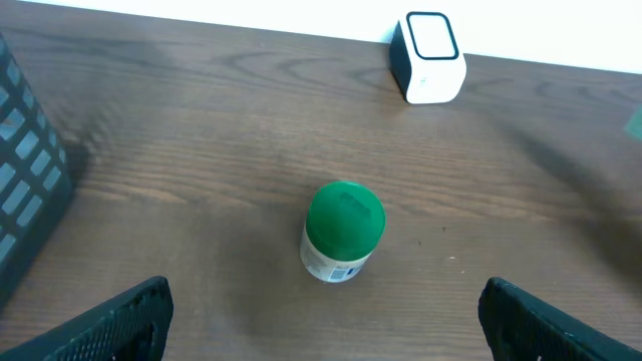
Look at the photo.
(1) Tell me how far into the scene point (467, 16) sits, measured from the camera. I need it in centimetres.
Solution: 55.2
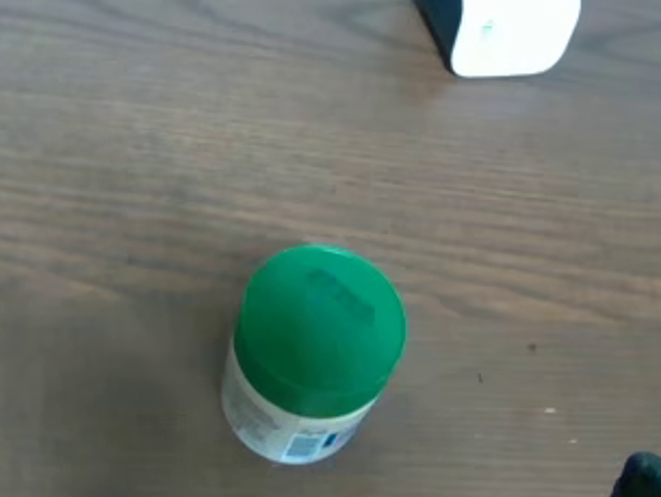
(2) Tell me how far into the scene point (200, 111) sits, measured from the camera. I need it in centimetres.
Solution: 43.8
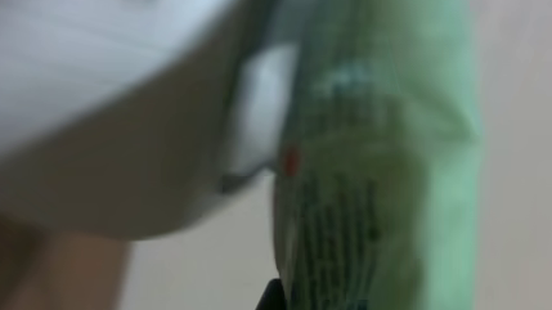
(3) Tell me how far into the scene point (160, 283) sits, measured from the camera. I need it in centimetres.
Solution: 28.0
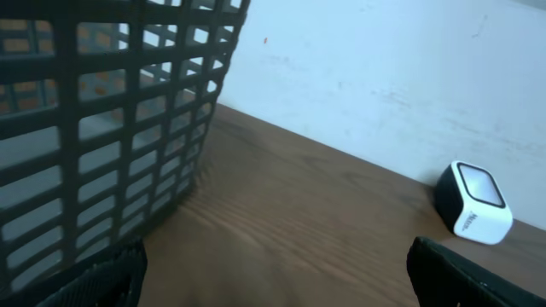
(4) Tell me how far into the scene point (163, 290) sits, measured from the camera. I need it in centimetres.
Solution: 24.7
